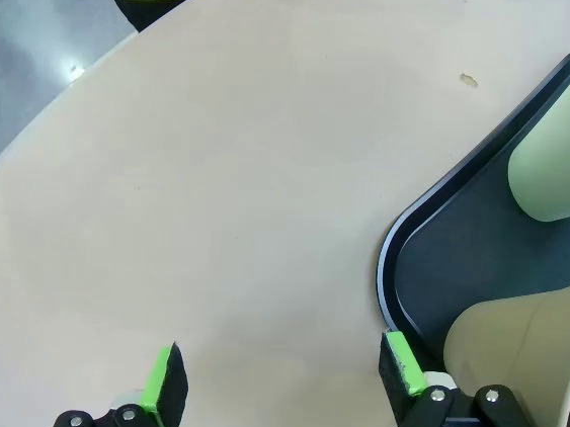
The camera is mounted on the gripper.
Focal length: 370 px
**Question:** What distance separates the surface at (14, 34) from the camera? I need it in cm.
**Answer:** Depth: 156.9 centimeters.

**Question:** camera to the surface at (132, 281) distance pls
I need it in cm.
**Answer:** The camera is 25.8 centimeters from the surface at (132, 281).

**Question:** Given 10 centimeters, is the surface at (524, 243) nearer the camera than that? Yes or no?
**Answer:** no

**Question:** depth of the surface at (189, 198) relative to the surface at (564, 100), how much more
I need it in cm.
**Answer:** Something like 11.2 centimeters.

